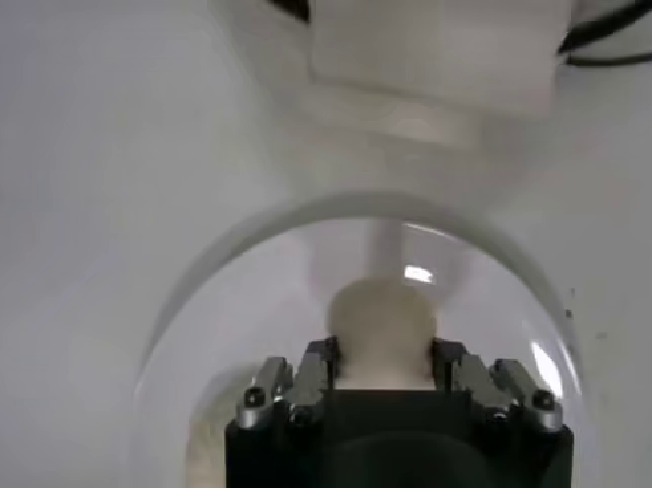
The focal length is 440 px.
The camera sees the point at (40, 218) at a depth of 329 mm.
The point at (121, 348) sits 323 mm from the camera.
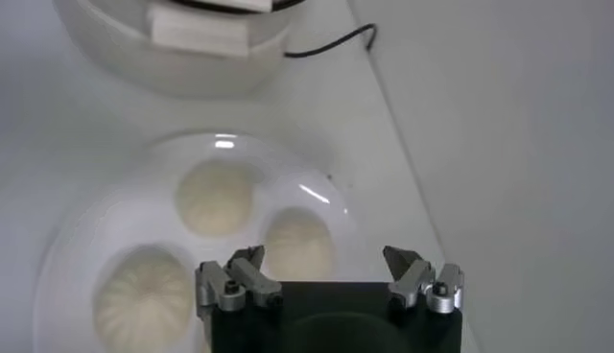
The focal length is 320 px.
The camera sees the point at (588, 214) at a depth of 298 mm.
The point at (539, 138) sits 332 mm from the camera.
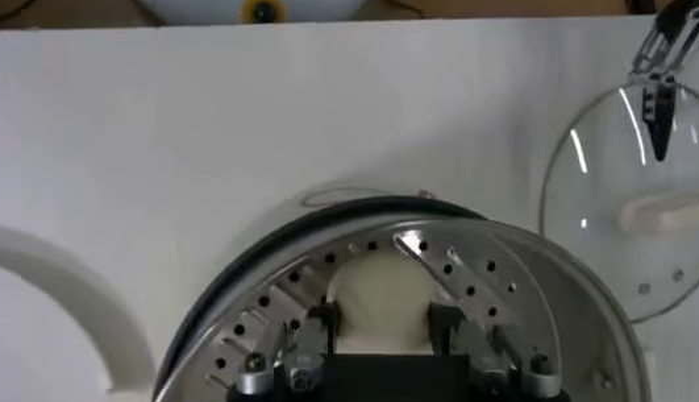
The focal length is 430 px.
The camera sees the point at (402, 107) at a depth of 423 mm.
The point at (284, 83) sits 394 mm from the camera.
